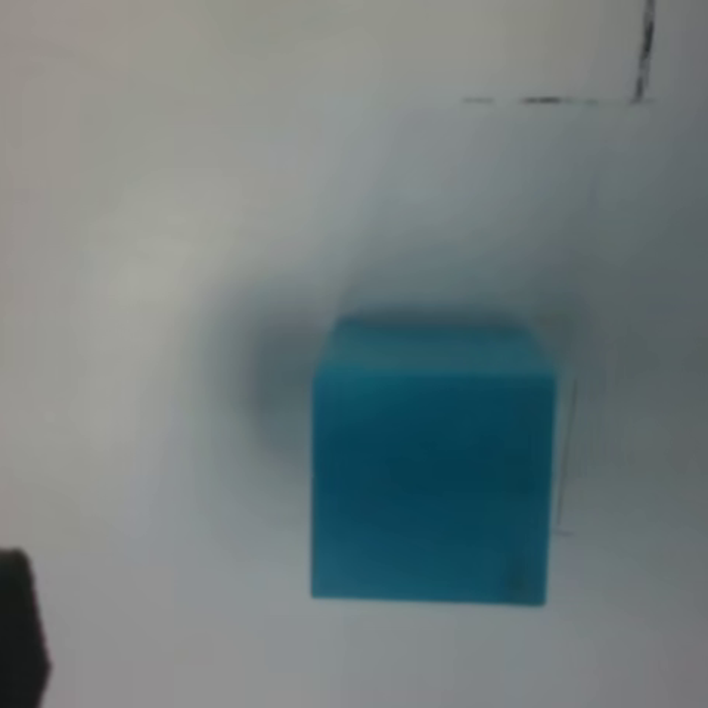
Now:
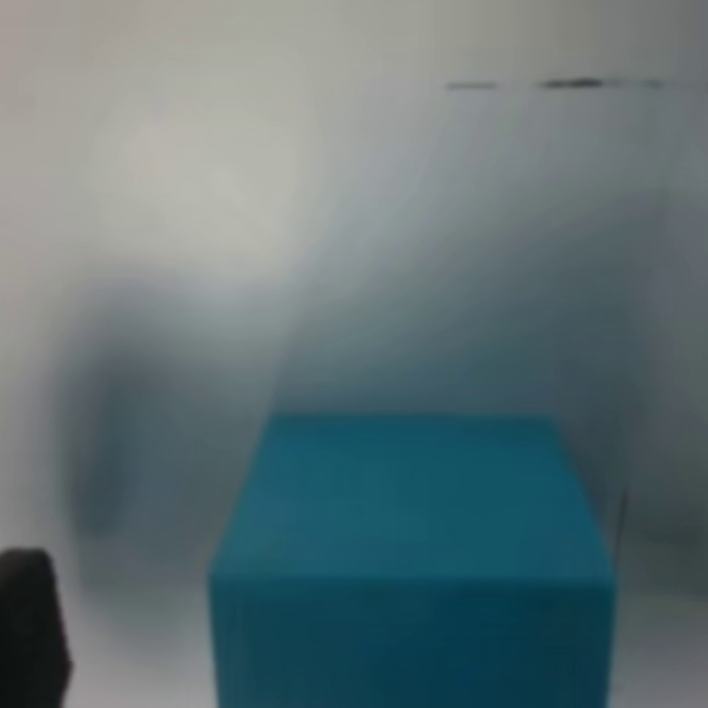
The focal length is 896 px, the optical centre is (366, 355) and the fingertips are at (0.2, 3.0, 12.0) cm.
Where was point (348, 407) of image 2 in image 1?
[389, 324]
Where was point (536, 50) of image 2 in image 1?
[518, 72]
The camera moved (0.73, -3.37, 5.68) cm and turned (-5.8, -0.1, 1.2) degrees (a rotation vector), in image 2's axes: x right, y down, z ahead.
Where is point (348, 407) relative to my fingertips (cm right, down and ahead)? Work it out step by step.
In image 1: (389, 324)
Lens distortion: small
Corrected for the turn = (389, 324) rotated by (5.8, 0.1, -1.2) degrees = (389, 232)
Disparity in y = 232 - 407 = -175 px
Pixels from centre = 232 - 355 = -123 px
Depth = (focal length * move down - pixels from centre * move ahead) / disparity = (896 * (-3.37) - (-123) * 5.68) / (-175) = (-3019.52 - (-698.64)) / (-175) = -2320.88 / (-175) = 13.3 cm
Right of the camera = (x - centre x) * depth / focal length = (348 - 366) * 13.3 / 896 = -0.3 cm
Down from the camera = (y - centre y) * depth / focal length = (407 - 355) * 13.3 / 896 = 0.8 cm
Offset = (right, down, depth) - fingertips = (-0.3, 0.8, 13.3) - (0.2, 3.0, 12.0) = (-0.5, -2.2, 1.3) cm
Between the fingers? no
